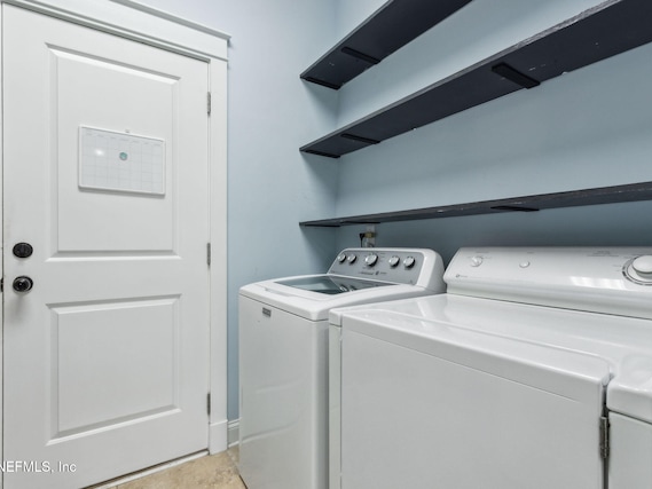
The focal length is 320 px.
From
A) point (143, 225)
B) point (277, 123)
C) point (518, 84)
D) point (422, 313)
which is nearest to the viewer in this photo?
point (422, 313)

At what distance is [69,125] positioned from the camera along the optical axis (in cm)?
134

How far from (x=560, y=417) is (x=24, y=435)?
1817 millimetres

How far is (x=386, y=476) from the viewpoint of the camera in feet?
2.53

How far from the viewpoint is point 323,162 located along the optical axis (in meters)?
2.09

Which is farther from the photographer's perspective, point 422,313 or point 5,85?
point 5,85

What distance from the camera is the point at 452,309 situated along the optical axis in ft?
3.16

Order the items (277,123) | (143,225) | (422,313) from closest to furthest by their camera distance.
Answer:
(422,313), (143,225), (277,123)

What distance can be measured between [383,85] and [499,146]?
79cm

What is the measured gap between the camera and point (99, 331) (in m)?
1.40

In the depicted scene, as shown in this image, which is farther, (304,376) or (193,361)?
(193,361)

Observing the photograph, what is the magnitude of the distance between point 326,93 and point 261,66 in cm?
46

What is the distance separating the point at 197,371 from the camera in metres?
1.63

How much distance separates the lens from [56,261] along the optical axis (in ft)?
4.32

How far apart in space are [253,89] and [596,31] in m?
1.49

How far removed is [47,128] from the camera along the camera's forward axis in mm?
1296

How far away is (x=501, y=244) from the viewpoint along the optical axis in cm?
132

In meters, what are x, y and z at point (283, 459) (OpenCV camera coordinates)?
(-0.15, 0.74, 1.11)

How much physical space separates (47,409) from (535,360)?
5.74ft

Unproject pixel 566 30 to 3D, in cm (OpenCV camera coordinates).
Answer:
(64, -57, 88)

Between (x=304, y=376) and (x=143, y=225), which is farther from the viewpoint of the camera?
(x=143, y=225)

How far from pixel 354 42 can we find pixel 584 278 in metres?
1.46

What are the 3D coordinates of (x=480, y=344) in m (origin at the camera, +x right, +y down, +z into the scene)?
(0.29, 0.19, 0.62)
